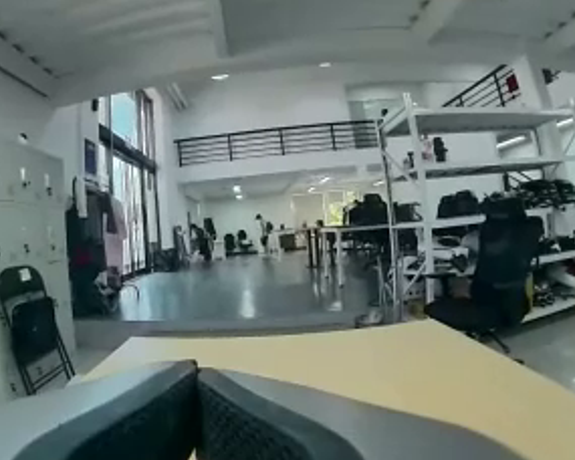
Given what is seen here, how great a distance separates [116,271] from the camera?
314.0 cm

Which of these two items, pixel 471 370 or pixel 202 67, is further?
pixel 202 67

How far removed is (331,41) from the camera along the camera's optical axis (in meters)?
2.591

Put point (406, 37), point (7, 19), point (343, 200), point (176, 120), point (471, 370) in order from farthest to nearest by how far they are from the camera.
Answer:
point (343, 200) > point (176, 120) > point (406, 37) > point (7, 19) > point (471, 370)

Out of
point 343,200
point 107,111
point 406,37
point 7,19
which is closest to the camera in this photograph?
point 7,19

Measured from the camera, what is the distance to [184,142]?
14.842 ft

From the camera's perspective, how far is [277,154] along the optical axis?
470.1 centimetres

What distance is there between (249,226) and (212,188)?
0.879 meters

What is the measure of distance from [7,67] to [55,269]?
179.6 cm

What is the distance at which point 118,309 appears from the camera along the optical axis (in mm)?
2770

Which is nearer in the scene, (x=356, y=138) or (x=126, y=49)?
(x=126, y=49)

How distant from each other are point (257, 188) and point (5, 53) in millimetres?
3979

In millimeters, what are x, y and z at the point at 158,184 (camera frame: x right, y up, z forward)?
(-1947, 701, 4341)

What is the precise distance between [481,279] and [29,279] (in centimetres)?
302.7

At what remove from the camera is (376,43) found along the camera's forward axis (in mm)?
2659

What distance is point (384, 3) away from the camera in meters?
2.261

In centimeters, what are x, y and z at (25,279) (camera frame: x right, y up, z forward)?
(-165.0, -34.2, 148.6)

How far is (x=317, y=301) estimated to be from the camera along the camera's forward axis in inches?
121.83

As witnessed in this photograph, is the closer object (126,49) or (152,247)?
(126,49)

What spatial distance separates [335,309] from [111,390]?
2.813 metres

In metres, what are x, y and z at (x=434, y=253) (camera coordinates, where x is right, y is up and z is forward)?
(1.102, -0.173, 2.294)

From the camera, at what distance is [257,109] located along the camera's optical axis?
15.258 ft

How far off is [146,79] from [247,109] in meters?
2.376
